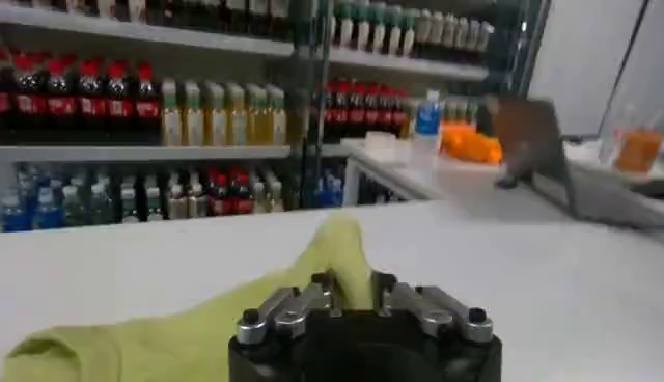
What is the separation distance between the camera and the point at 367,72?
5.310 ft

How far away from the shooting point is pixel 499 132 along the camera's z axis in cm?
93.8

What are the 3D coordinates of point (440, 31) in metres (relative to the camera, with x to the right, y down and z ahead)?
(0.466, -0.711, 1.479)

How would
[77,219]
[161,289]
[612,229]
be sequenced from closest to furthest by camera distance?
[161,289] → [612,229] → [77,219]

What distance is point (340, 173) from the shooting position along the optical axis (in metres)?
1.50

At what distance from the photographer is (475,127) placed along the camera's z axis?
1.71 metres

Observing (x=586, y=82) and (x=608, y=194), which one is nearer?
(x=608, y=194)

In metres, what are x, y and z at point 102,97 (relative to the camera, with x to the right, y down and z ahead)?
(-0.695, -0.296, 1.021)

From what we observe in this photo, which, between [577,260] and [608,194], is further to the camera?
[608,194]

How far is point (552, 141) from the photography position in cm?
68.0

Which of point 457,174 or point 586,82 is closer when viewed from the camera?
point 457,174

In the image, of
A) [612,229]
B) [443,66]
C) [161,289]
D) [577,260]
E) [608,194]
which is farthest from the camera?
[443,66]

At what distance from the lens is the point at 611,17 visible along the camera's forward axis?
2.56 metres

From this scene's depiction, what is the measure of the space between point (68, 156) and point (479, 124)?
1.68 m

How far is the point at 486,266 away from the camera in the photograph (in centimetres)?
47.7

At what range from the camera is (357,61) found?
4.398 feet

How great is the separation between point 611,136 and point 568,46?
1655mm

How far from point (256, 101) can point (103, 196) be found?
0.59m

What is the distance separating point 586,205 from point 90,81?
1.36 meters

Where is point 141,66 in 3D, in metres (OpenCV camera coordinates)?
(-0.644, -0.432, 1.142)

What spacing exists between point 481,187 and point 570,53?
2460 mm

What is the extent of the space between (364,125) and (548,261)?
3.419 feet

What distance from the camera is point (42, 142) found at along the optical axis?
38.76 inches
